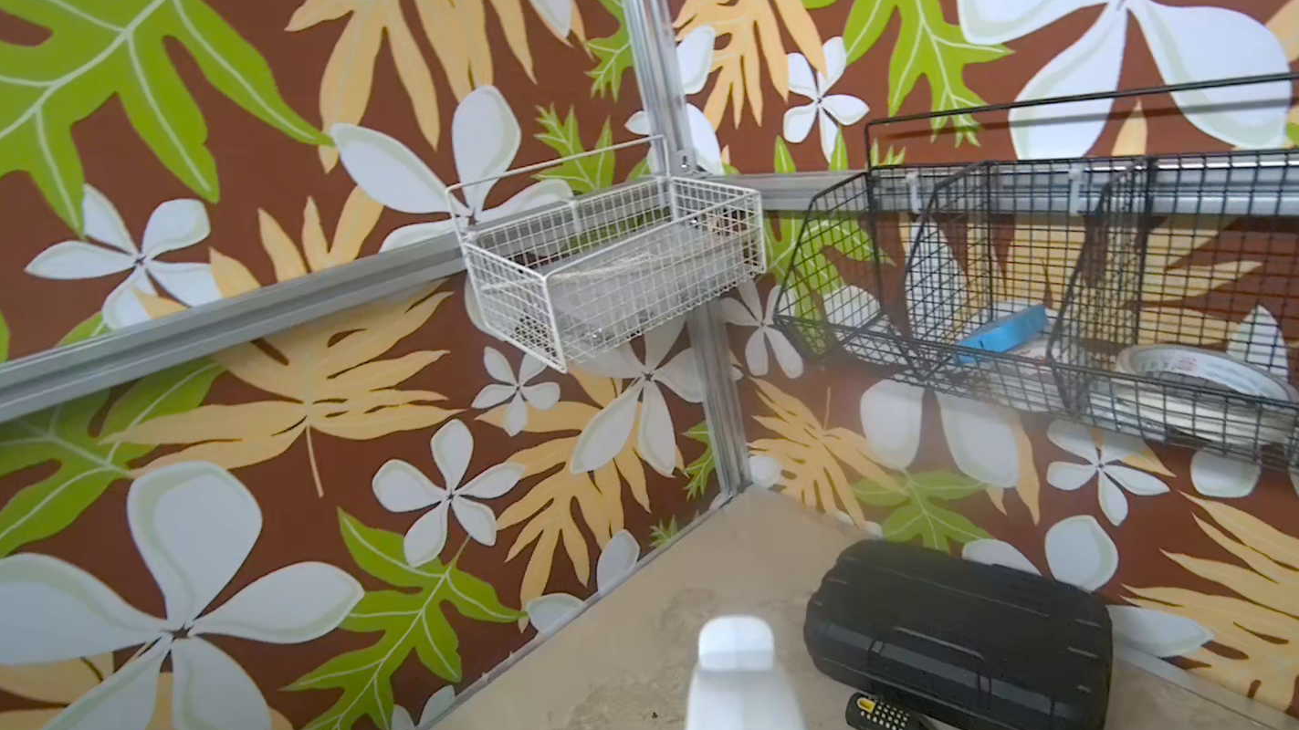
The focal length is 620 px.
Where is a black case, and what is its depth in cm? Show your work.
Position in the image: (978, 643)
Edges: (935, 719), (994, 566)
Span in the image = √((994 - 935)² + (719 - 566)²) = 164 px
Physical span ≈ 14.1 cm
Depth = focal length · physical span / span in the image = 620 · 14.1 / 164 = 53.3 cm
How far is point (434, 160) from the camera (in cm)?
56.7
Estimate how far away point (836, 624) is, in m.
0.557
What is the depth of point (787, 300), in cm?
72.0
